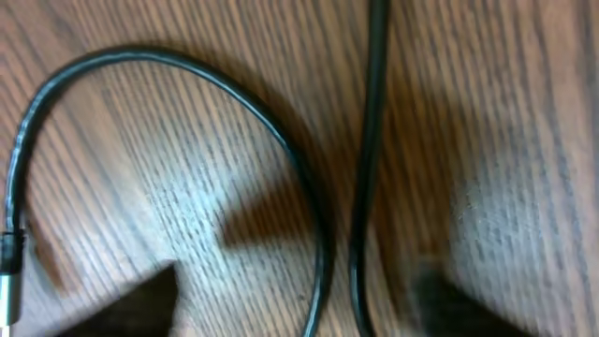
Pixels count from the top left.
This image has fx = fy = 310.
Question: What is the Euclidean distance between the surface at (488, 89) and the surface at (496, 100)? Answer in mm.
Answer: 4 mm

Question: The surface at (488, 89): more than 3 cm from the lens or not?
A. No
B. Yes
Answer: B.

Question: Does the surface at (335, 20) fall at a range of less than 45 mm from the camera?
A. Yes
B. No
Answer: B.

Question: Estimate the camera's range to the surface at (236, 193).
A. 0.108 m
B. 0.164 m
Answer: A.

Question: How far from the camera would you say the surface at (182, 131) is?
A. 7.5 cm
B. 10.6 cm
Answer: B.

